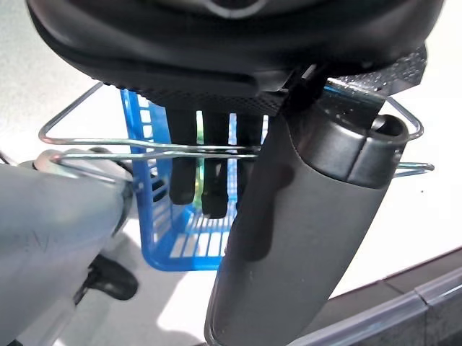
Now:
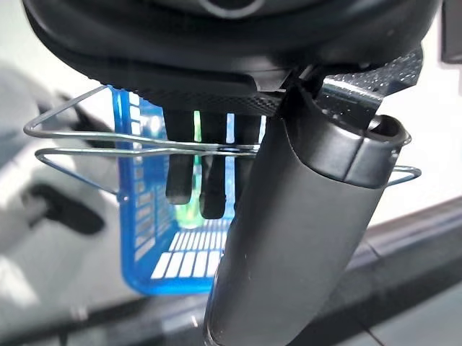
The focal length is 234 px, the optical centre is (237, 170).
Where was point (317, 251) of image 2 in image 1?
moved
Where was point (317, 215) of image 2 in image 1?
moved
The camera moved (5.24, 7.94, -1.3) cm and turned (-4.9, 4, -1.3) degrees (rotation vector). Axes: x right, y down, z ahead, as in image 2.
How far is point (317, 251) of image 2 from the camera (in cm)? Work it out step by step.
In image 1: it moved, so can't triangulate
Depth by eye: about 7.9 cm
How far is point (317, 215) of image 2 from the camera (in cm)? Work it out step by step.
In image 1: it moved, so can't triangulate
Depth by eye: about 7.4 cm
